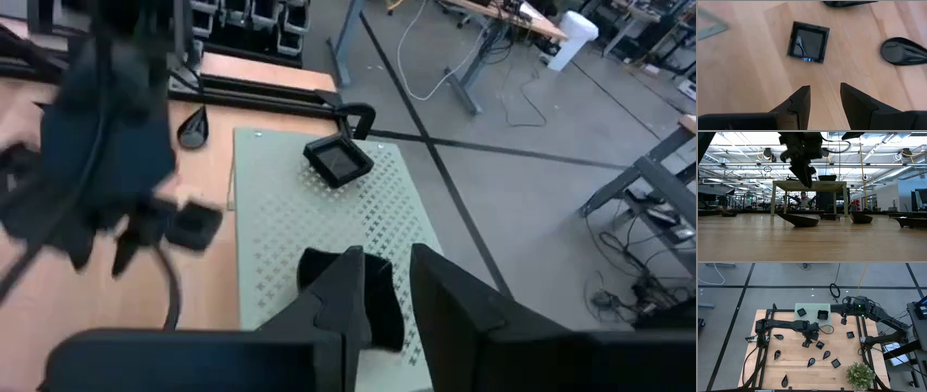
1. fingertips to the larger dish at pixel (374,305), forward component along the gripper's axis only? I need it in centimeters.
Around 17.1 cm.
2. Point the gripper at the larger dish at pixel (374,305): going by the camera picture, up or down?
Down.
